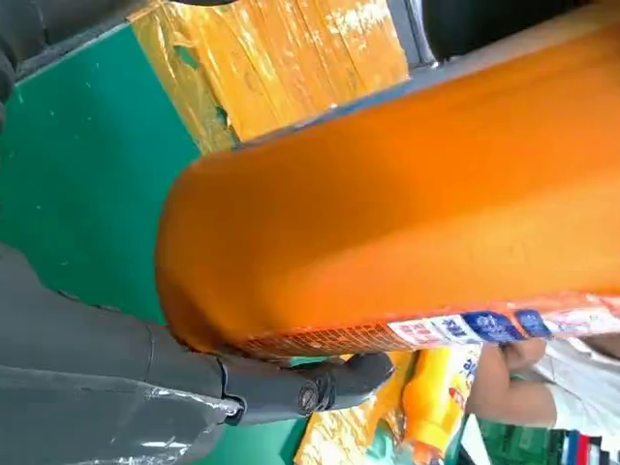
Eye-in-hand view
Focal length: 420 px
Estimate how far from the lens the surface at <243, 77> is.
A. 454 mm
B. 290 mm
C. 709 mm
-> B
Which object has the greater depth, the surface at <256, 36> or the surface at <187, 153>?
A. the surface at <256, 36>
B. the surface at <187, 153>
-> A
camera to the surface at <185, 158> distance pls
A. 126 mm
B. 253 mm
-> B
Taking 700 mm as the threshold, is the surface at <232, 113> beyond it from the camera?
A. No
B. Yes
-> A
